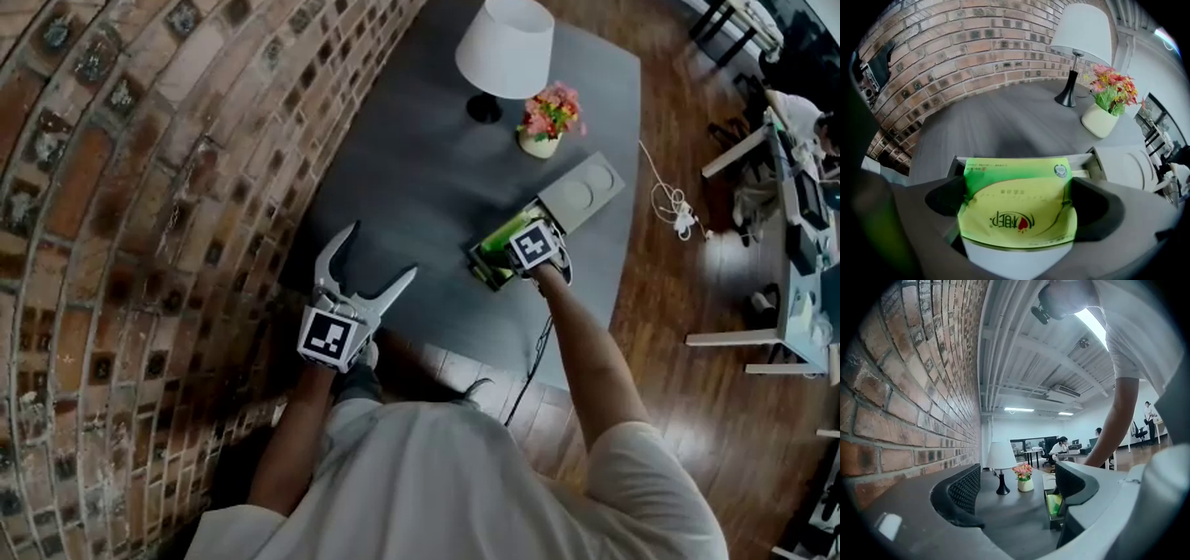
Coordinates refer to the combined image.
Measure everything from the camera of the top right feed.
Does pixel 979,125 or the green tissue pack at 1018,206 sit farther from the camera? Pixel 979,125
How far from the camera would you say the open grey box at 959,162 is? A rough figure will do. Spell it out. Five inches
By what amount is pixel 944,127 deeper than pixel 985,199? A rough figure will do. Spell it out. Six inches
How far does pixel 1026,76 lie from the point of view of this shot? A rough figure will do. Spell it out. Nineteen inches
Depth estimate for pixel 1061,113, please. A rough figure will do. Spell it out. Ten inches
Looking at this photo, what's the depth of pixel 976,127? A rough figure will do. Spell it out. Nine inches
